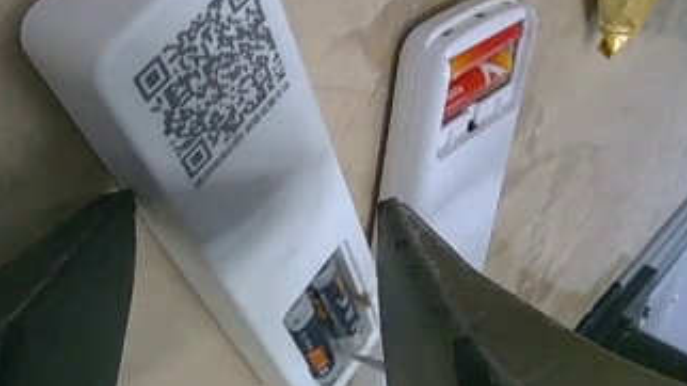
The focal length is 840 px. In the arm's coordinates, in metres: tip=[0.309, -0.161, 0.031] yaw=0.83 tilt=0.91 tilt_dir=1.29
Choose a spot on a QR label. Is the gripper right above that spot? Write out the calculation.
QR label: at (212, 73)
Where the gripper would land: (244, 211)
Offset right in the image ≈ -0.007 m
Offset up in the image ≈ 0.031 m
Image right, in the arm's axes = (cos(yaw), sin(yaw)) = (cos(0.83), sin(0.83)) = (0.675, 0.738)
Image up, in the arm's axes = (-sin(yaw), cos(yaw)) = (-0.738, 0.675)
Move = offset right × image right + offset up × image up = -0.007 × (0.675, 0.738) + 0.031 × (-0.738, 0.675) = (-0.028, 0.016) m
New position = tip + move = (0.309, -0.161) + (-0.028, 0.016) = (0.281, -0.145) m
Distance to move = √((-0.028)² + 0.016²) = 0.032 m
Lined up (within 0.02 m)? 0.032 ≥ 0.02, so no
